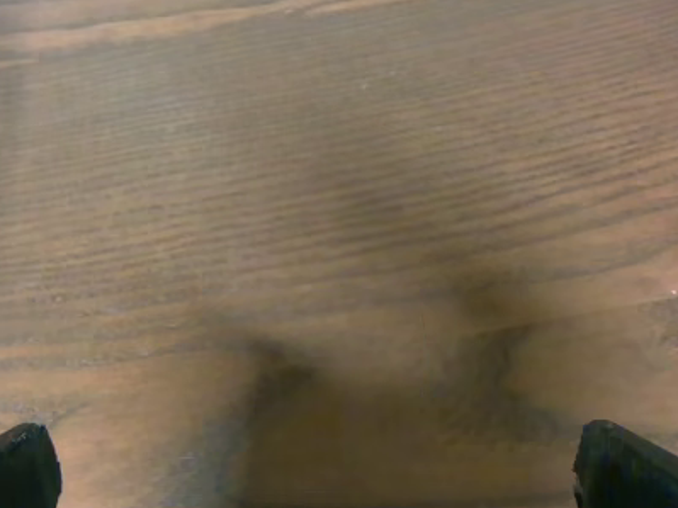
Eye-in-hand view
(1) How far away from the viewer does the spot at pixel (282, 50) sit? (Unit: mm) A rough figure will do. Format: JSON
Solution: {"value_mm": 268}
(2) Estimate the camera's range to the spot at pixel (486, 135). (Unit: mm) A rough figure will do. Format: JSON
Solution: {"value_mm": 239}
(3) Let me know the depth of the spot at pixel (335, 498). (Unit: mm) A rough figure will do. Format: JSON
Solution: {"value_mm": 169}
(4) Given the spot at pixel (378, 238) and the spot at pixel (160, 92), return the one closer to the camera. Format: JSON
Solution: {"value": "spot at pixel (378, 238)"}
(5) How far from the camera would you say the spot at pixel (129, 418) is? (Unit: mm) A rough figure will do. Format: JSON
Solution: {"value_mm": 182}
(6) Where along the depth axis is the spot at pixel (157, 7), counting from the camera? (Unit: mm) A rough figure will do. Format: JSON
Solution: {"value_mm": 287}
